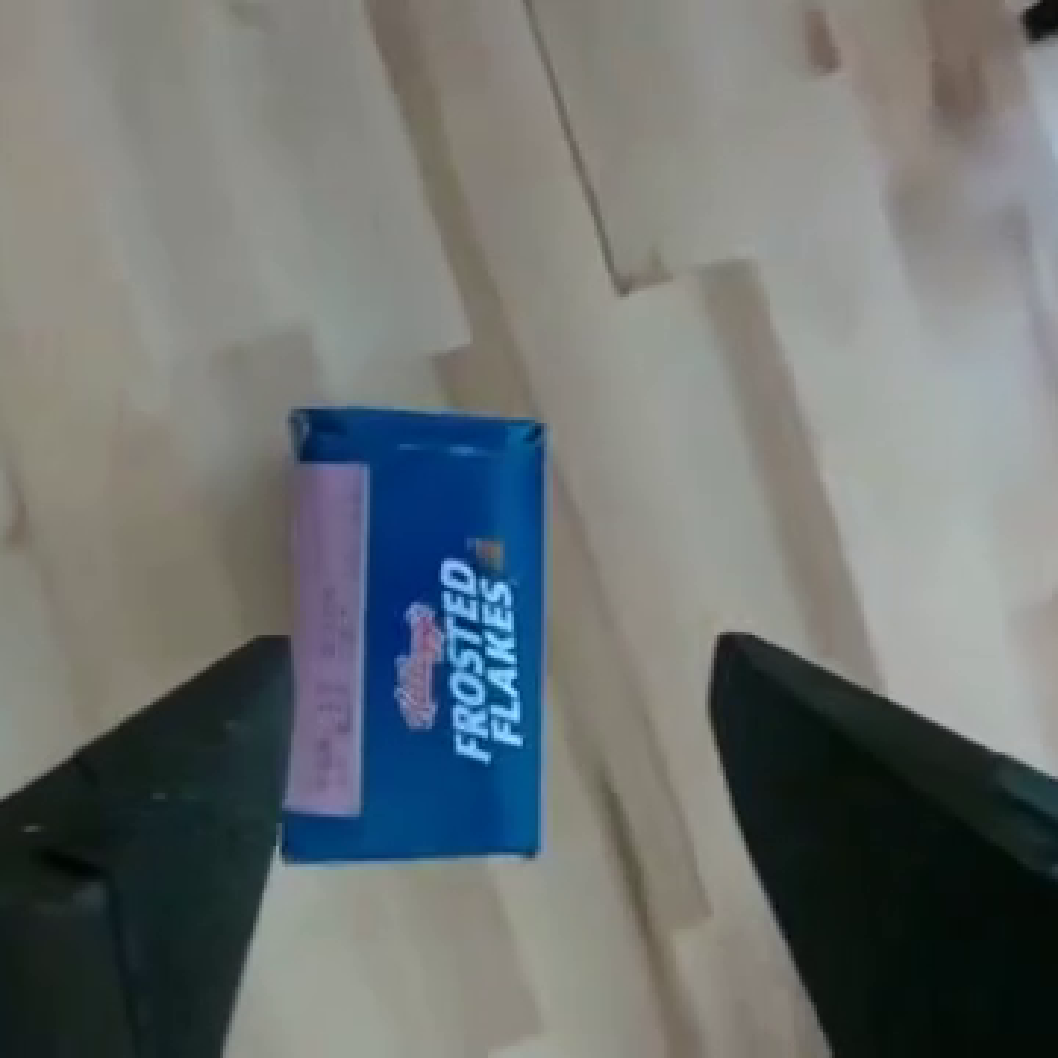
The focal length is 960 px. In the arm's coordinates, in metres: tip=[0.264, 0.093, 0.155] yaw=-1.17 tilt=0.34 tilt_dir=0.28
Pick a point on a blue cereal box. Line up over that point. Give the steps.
Blue cereal box: pixel (418, 533)
Where the gripper would land: (493, 634)
Error right in the picture ~ -0.012 m
Error up in the picture ~ 0.016 m
Picture right, in the arm's axes = (cos(yaw), sin(yaw)) = (cos(-1.17), sin(-1.17)) = (0.390, -0.921)
Picture up, in the arm's axes = (-sin(yaw), cos(yaw)) = (0.921, 0.390)
Move = error right * picture right + error up * picture up = -0.012 * (0.390, -0.921) + 0.016 * (0.921, 0.390) = (0.010, 0.017) m
Target = tip + move = (0.264, 0.093) + (0.010, 0.017) = (0.274, 0.110) m
Distance to move = sqrt(0.010**2 + 0.017**2) = 0.01972 m
Lined up to begin with (within 0.02 m)? 0.01972 < 0.02, so yes
